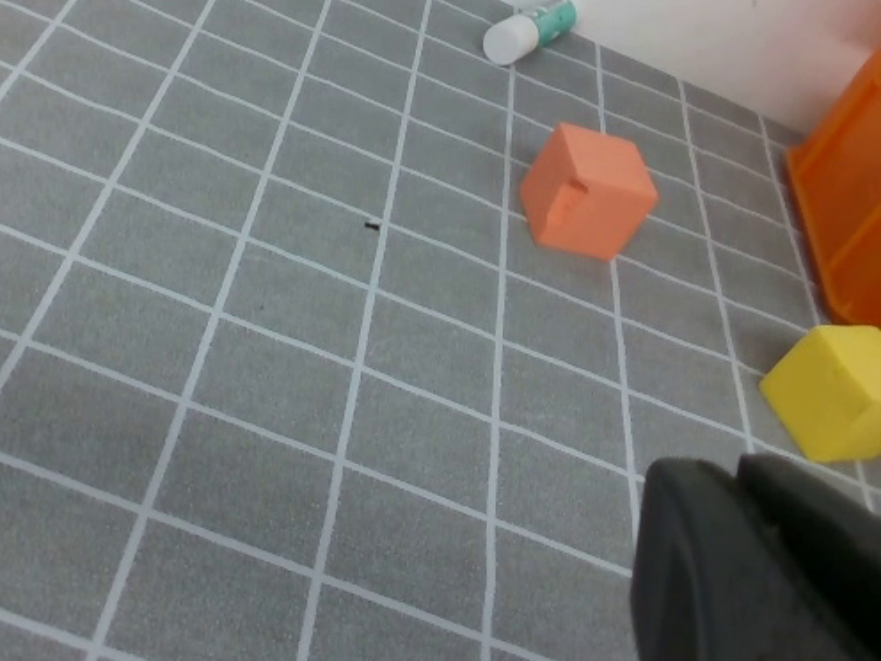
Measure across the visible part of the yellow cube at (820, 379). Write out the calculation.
True span ≈ 4.8 cm
Opposite edges: (820, 327), (820, 461)
Span in the image = 461 − 327 = 134 px
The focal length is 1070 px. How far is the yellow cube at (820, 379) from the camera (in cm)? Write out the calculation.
Depth = focal length × true span / span in the image = 1070 × 4.8 / 134 = 38.3 cm
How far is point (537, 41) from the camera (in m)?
0.533
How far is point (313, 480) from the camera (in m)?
0.305
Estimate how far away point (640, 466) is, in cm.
35.7
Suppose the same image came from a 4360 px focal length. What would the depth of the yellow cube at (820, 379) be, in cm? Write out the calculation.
Depth = focal length × true span / span in the image = 4360 × 4.8 / 134 = 156.2 cm
